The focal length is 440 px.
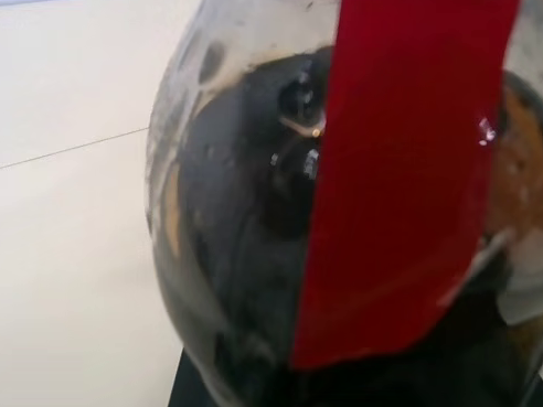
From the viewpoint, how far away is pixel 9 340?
0.149 m

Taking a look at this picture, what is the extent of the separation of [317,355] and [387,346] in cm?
1.1

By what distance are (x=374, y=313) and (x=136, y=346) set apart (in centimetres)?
10.0

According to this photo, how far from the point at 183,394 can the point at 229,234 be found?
0.059 metres

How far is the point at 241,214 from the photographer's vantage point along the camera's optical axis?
0.121m

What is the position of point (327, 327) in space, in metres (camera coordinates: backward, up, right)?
(-0.074, -0.021, 0.009)

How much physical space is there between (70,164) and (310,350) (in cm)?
20.1

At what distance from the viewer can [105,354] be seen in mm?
144

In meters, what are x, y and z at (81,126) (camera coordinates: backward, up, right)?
(-0.264, 0.046, -0.114)

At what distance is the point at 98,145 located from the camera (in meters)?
0.246

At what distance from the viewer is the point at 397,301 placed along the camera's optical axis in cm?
7.4

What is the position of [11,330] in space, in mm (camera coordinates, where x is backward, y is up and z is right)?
(-152, -43, -88)

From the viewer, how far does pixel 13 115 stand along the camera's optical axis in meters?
0.277

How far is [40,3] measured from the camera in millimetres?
482

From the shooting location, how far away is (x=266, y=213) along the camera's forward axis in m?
0.116

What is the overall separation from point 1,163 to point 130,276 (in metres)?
0.120

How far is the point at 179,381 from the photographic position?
6.7 cm
